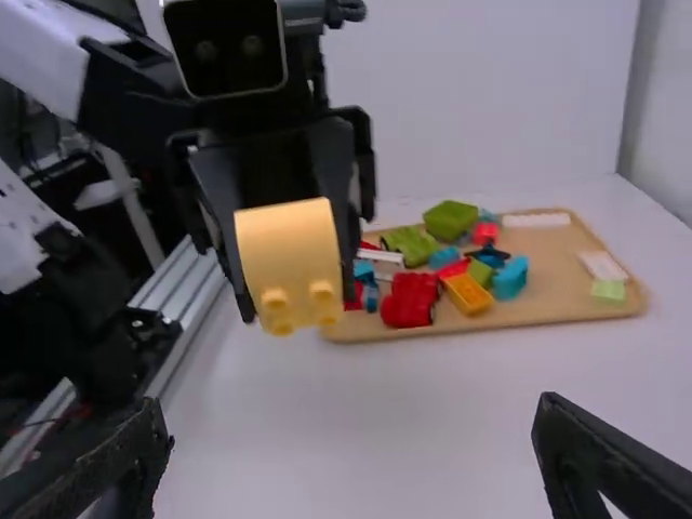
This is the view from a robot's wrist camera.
the surface at (x=330, y=311) observed depth (metres) = 0.143
depth at the block @ (x=288, y=257) (metres) = 0.134
the surface at (x=85, y=64) distance to camera (metres) = 0.245
the surface at (x=241, y=94) z distance from camera (metres) = 0.175
distance camera to the surface at (x=295, y=103) (metres) = 0.197
distance camera to the surface at (x=210, y=386) (metres) = 0.487
farthest of the surface at (x=520, y=301) and the surface at (x=581, y=38) = surface at (x=581, y=38)
